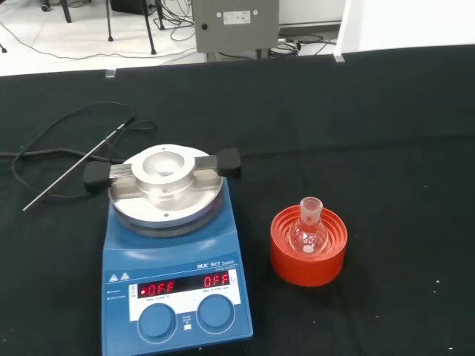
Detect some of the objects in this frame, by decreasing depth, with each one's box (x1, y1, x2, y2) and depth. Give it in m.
- gray metal box: [192, 0, 279, 53], 2.213 m
- red round flask holder: [271, 205, 347, 287], 0.540 m
- blue hotplate stirrer: [102, 145, 253, 356], 0.511 m

